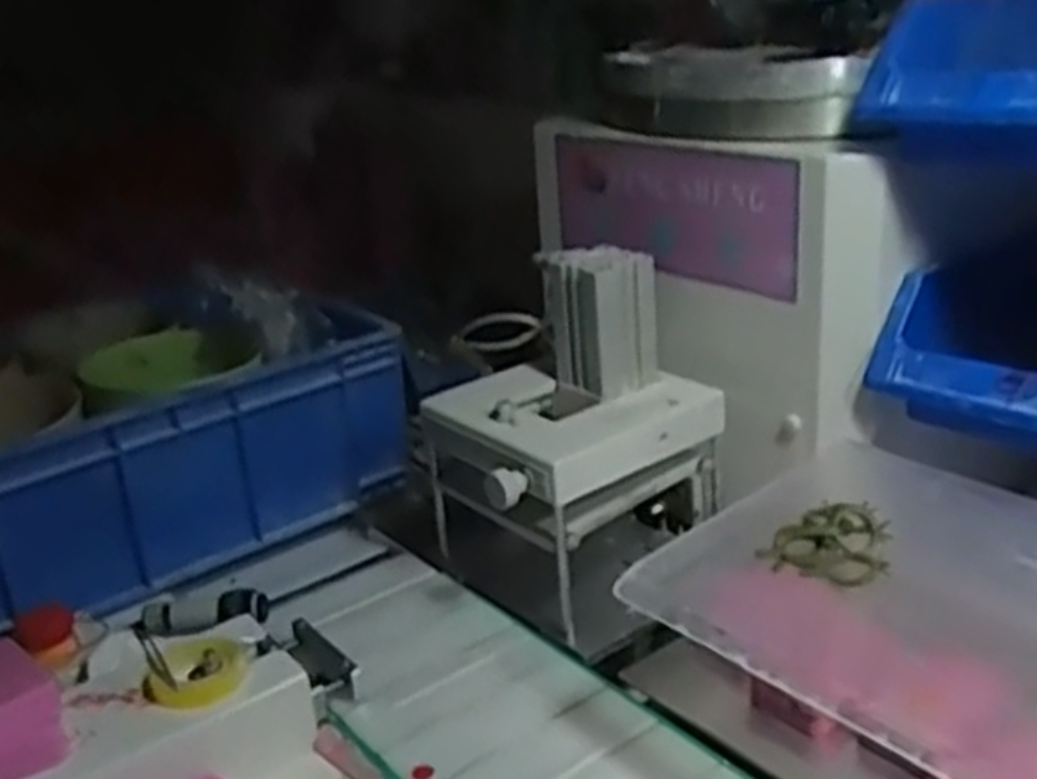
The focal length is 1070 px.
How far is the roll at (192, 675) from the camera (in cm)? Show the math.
Edges: (143, 677), (248, 667)
Actual span ≈ 5.2 cm
Span in the image = √((248 - 143)² + (677 - 667)²) = 105 px
Distance = focal length × actual span / span in the image = 1070 × 5.2 / 105 = 53.0 cm
